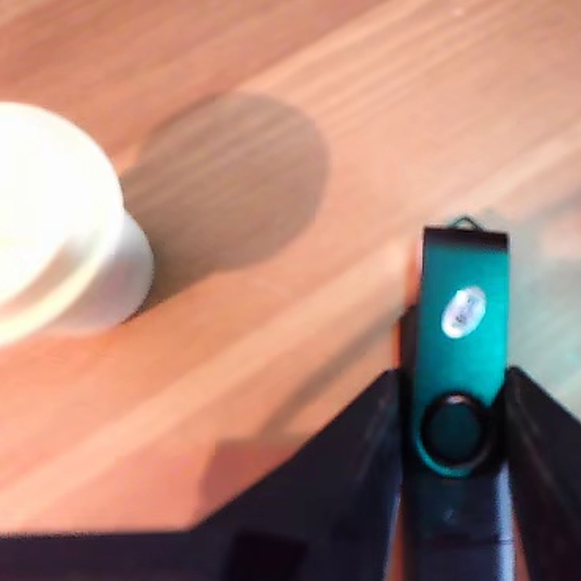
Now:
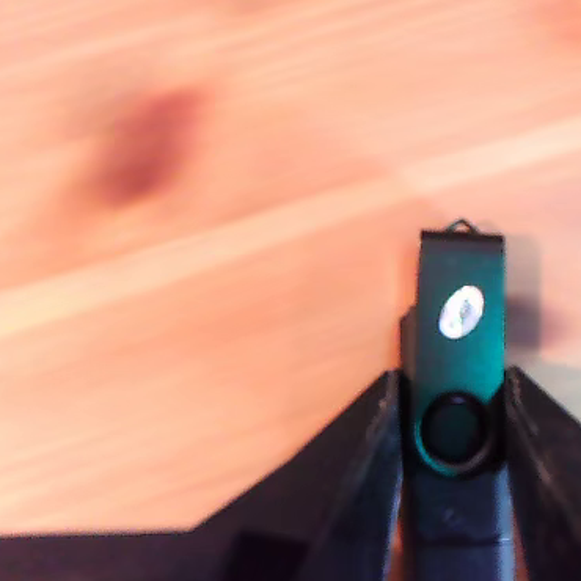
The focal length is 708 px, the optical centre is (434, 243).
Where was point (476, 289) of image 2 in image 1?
moved
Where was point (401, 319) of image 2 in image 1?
moved
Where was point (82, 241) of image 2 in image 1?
out of view
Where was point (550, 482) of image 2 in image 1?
on the gripper
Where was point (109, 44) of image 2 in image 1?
out of view
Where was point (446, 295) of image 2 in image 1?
moved
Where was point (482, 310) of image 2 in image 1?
moved
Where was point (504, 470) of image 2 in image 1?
moved
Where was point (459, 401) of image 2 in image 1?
moved
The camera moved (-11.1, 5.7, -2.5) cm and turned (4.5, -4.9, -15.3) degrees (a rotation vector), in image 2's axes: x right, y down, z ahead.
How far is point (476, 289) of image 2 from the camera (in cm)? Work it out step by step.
In image 1: it moved, so can't triangulate
Estimated depth ≈ 13.2 cm
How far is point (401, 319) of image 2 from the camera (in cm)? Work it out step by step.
In image 1: it moved, so can't triangulate
Estimated depth ≈ 14.6 cm
